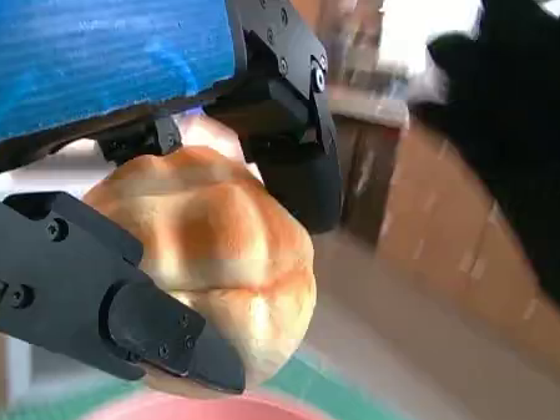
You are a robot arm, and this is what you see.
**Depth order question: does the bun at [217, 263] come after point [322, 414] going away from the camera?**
no

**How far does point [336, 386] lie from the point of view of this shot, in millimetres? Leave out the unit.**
500

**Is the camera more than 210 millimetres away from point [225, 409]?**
yes

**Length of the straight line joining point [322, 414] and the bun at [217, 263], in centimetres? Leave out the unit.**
37.7

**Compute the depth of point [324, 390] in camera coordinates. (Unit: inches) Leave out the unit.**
19.4

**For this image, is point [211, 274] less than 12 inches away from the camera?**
yes

